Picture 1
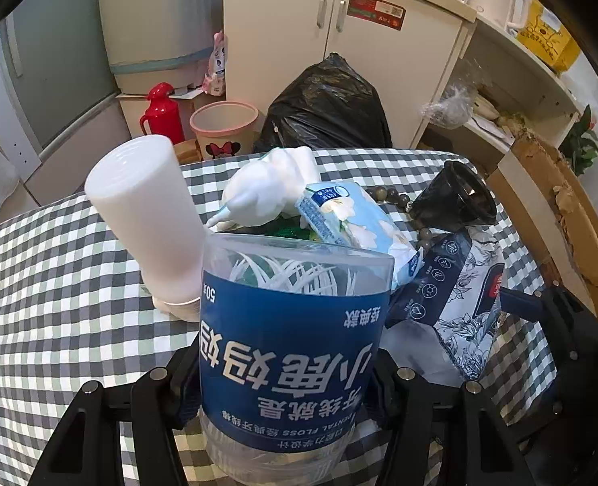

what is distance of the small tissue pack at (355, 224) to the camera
12.7 centimetres
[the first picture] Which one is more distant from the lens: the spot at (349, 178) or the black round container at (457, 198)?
the spot at (349, 178)
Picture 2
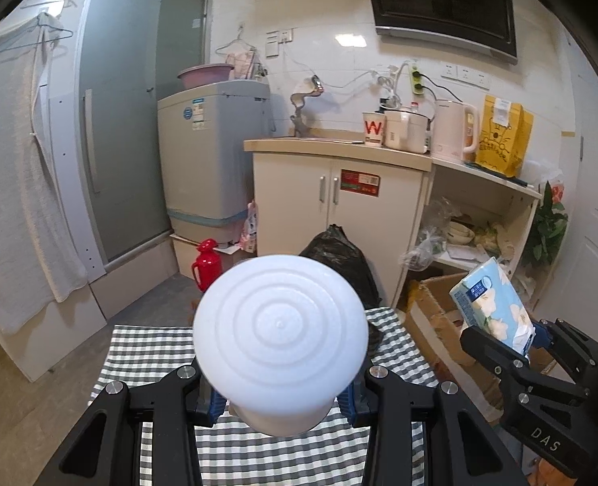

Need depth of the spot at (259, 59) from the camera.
118.5 centimetres
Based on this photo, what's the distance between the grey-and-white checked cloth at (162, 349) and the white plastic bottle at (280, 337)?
40.8 centimetres
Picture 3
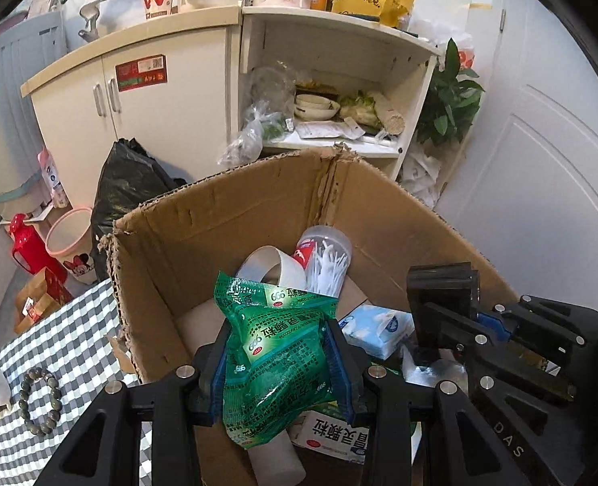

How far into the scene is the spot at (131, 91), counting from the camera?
42.8 centimetres
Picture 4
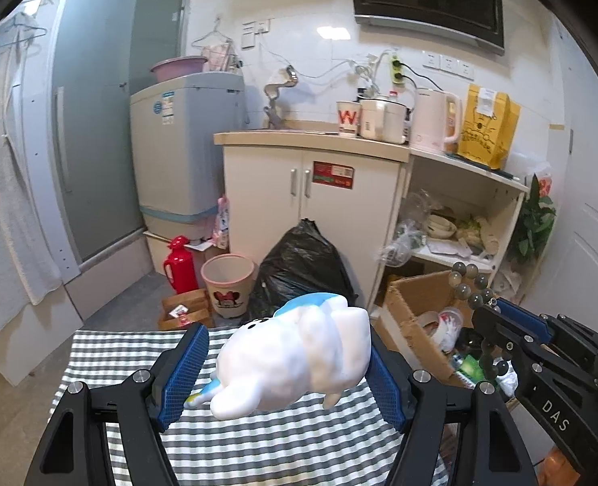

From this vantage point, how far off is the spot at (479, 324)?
13.1 centimetres
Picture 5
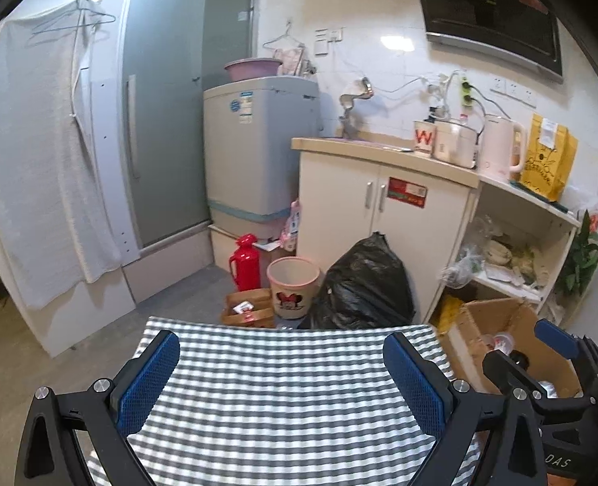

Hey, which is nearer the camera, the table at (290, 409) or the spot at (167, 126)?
the table at (290, 409)
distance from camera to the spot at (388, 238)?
91.4 centimetres
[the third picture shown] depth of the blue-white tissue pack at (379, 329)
20.3 centimetres
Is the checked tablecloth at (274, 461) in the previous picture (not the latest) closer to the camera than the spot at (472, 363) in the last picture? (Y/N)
Y
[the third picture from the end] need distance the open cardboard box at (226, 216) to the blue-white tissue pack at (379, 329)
16.5 centimetres
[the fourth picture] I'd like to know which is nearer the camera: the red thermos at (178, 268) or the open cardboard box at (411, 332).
the open cardboard box
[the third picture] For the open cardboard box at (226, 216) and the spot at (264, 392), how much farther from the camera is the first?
12.5 centimetres
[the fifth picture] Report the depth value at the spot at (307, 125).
113.9 centimetres
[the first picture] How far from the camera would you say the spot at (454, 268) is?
14.5 centimetres
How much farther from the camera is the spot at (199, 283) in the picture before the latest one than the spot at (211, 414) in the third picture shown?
107.2 centimetres
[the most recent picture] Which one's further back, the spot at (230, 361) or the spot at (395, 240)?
the spot at (395, 240)
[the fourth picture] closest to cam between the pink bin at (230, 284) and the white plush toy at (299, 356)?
the white plush toy
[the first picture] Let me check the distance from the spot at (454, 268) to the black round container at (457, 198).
4.9 centimetres
